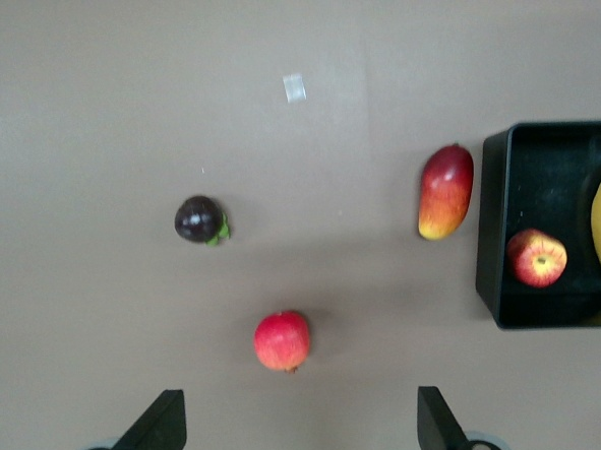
**Question:** Is moving up or moving down in the wrist cam view what aims the gripper at the dark purple fruit at (199, 215)? Answer in a sentence.
**Answer:** Per the wrist feed, pointing the jaws at the dark purple fruit at (199, 215) needs a move up.

**Question:** How far must the arm move sideways so the gripper is aligned with the apple at (536, 254)? (Unit: cm) Answer in a sentence.
**Answer:** The left-right offset of the apple at (536, 254) with respect to the end effector is 26.8 centimeters right.

**Question:** How far does the arm still need to advance before the fingertips are even with the dark purple fruit at (199, 215)? (Unit: cm) Answer in a sentence.
**Answer:** The fingertips would draw level with the dark purple fruit at (199, 215) after a forward move of 33.3 centimeters.

**Question:** The apple at (536, 254) — how far ahead of the fingertips along the approach axis? (Unit: cm) Answer in a sentence.
**Answer:** In the gripper's forward direction, the gap from the tips to the apple at (536, 254) measures 32.6 centimeters.

**Question:** The dark purple fruit at (199, 215), left of the hand or right of it? Answer in a sentence.
**Answer:** To line up with the dark purple fruit at (199, 215), the gripper must shift left.

**Question:** In the wrist cam view, is the apple at (536, 254) up or down from where the gripper points, and by how much? (Unit: cm) Answer in a sentence.
**Answer:** In the eye-in-hand camera, the up/down gap between the gripper's aim and the apple at (536, 254) is 2.6 centimeters up.

